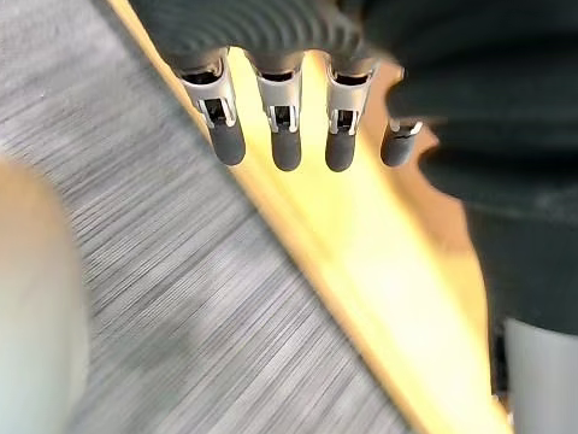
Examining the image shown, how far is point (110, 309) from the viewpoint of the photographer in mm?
516

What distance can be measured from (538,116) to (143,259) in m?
0.553

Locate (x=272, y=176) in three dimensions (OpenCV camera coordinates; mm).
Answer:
(-18, -45, 421)

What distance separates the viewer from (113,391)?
0.511m

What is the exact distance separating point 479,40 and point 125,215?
21.52 inches

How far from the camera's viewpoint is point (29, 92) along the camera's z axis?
0.493 m

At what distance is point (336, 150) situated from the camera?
0.575 feet

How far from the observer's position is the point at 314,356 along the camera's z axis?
655mm

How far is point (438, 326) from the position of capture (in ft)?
1.737

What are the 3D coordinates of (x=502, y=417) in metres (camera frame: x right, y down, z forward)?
(0.366, 0.344, 0.585)

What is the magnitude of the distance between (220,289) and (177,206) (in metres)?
0.145

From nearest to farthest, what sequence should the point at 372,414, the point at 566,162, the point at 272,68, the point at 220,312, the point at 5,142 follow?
the point at 566,162 < the point at 272,68 < the point at 5,142 < the point at 220,312 < the point at 372,414

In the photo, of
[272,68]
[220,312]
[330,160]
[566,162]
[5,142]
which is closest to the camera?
[566,162]

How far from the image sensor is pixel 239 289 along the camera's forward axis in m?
0.600

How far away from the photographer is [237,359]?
0.590m

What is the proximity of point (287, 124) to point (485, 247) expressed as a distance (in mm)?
122

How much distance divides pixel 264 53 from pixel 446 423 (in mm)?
608

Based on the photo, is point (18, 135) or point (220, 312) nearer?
point (18, 135)

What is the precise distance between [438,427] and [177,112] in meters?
0.616

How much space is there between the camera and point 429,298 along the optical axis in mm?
523

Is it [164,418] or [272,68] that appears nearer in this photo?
[272,68]

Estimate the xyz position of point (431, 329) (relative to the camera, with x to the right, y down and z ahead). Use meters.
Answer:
(0.213, 0.169, 0.521)

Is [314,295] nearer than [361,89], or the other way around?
[361,89]
